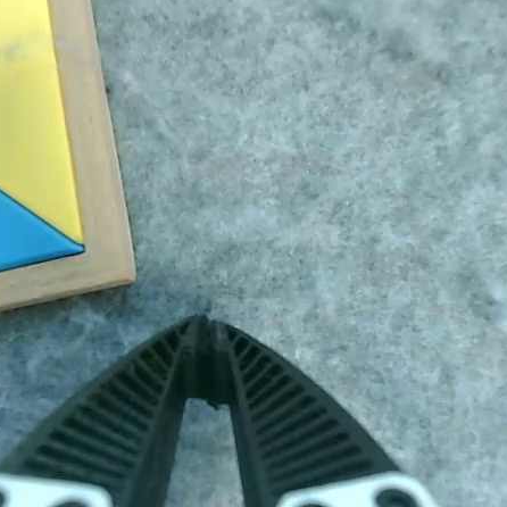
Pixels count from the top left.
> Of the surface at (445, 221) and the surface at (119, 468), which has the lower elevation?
Of the surface at (445, 221) and the surface at (119, 468), the surface at (445, 221) is lower.
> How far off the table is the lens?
The lens's height over the table is 5.3 inches.
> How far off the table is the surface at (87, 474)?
The surface at (87, 474) is 2.1 inches above the table.
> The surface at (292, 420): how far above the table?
Relative to the table, the height of the surface at (292, 420) is 1.6 inches.
